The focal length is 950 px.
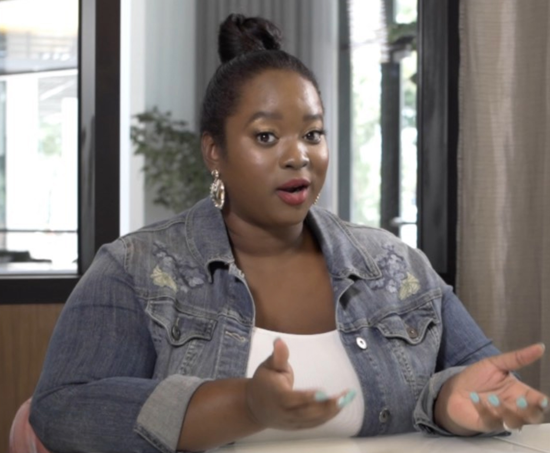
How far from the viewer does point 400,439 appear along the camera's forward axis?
1.37 m

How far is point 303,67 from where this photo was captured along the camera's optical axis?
5.58 ft

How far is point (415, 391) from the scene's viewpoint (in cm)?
151

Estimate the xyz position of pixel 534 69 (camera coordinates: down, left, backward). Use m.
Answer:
(-0.41, -0.68, -2.49)

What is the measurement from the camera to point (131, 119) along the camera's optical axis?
3203 mm

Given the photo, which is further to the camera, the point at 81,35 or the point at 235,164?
the point at 81,35

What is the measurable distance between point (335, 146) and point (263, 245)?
1.51m

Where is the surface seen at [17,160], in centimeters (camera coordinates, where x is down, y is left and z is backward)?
(-20, 78, -287)

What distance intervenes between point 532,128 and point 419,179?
45cm

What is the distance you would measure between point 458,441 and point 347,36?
6.66 feet

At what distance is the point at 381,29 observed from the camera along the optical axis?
3047 millimetres

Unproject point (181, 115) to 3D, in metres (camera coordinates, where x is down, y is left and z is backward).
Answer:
(-0.38, 0.32, -3.22)

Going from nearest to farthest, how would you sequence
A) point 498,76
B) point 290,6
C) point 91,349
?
point 91,349 < point 498,76 < point 290,6

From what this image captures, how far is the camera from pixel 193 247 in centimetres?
159

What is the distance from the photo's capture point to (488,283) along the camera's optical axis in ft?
8.34

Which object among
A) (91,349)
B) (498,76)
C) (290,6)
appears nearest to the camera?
(91,349)

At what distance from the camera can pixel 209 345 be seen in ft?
4.84

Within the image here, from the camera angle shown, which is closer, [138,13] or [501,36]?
[501,36]

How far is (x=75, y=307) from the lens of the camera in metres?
1.46

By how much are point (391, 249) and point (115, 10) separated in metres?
1.26

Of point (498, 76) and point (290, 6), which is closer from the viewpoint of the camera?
point (498, 76)

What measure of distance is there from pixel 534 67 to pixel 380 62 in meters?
0.66

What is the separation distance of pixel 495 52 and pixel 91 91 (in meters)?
1.10
